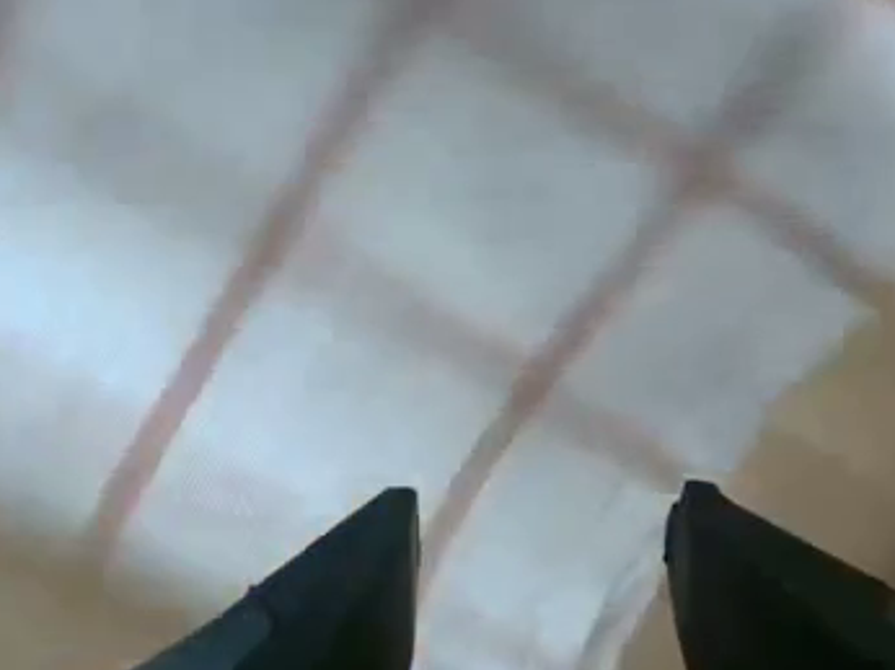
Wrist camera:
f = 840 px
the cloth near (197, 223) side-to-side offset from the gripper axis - left 7.0 centimeters
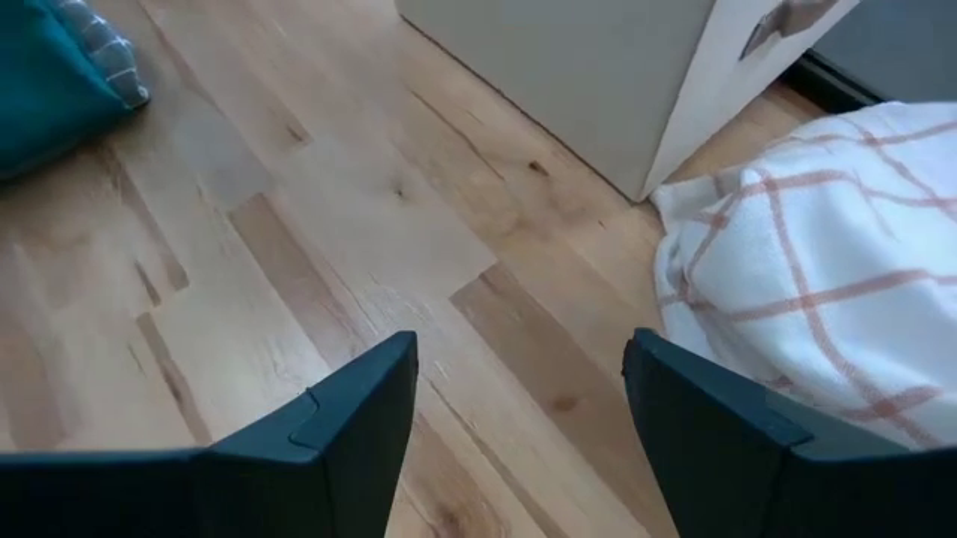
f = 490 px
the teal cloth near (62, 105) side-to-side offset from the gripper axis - left 32.5 centimeters
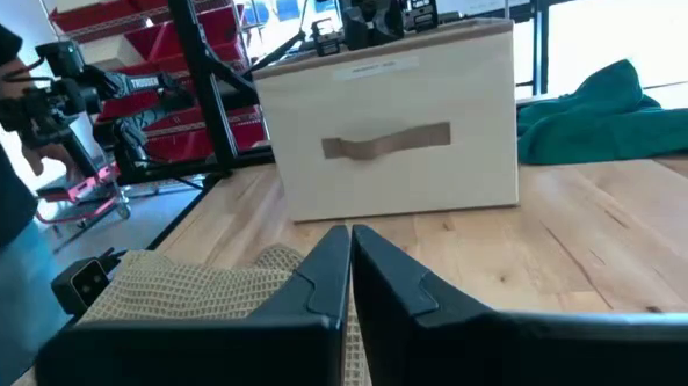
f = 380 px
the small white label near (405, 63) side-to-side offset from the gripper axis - right 8.1 centimeters
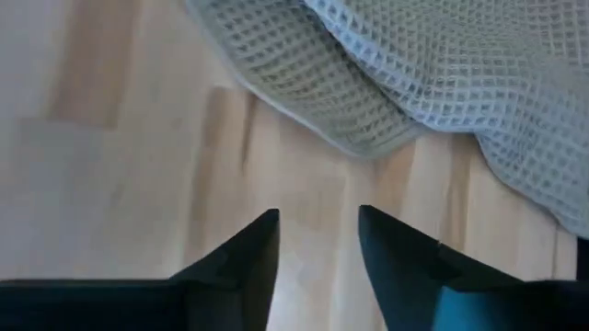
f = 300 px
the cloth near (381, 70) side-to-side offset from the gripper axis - right 3.9 centimeters
